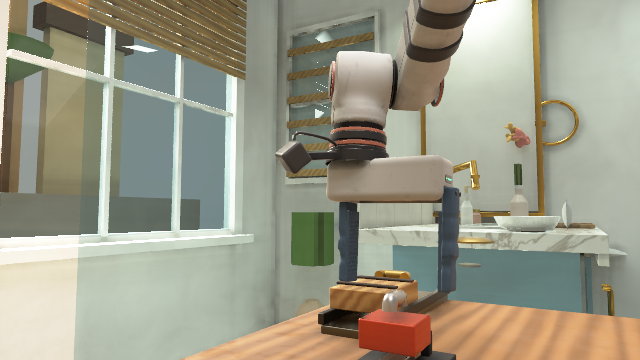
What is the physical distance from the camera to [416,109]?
499 mm

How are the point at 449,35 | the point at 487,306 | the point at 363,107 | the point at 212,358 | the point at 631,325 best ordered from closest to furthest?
the point at 449,35 < the point at 363,107 < the point at 212,358 < the point at 631,325 < the point at 487,306

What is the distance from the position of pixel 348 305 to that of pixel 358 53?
1.132 ft

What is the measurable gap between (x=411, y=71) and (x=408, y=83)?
0.01 metres

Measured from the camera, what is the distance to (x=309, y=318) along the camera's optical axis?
70.8 cm

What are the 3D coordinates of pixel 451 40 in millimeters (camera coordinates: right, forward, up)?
(123, 418, 131)

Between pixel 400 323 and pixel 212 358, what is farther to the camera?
pixel 212 358

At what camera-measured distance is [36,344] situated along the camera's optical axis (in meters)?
1.88

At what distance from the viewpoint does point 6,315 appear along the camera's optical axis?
1788mm

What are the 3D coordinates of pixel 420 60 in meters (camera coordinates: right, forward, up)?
(0.097, 0.429, 0.115)

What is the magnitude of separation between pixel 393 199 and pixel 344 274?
0.319ft

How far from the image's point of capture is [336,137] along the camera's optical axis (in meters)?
0.47

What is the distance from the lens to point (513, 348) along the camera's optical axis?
0.55m

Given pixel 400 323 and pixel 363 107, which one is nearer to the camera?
pixel 400 323

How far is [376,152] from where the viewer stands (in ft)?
1.52

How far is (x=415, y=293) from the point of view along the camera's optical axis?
699 millimetres

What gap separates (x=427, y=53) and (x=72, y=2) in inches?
83.24

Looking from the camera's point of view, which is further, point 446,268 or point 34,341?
point 34,341

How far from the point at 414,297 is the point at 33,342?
1.86m

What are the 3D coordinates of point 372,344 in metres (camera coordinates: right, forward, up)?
(0.053, 0.449, -0.166)

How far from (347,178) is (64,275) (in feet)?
6.46

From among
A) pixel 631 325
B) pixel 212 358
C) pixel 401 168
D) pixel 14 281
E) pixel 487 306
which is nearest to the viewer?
pixel 401 168

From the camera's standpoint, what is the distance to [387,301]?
45.1 cm
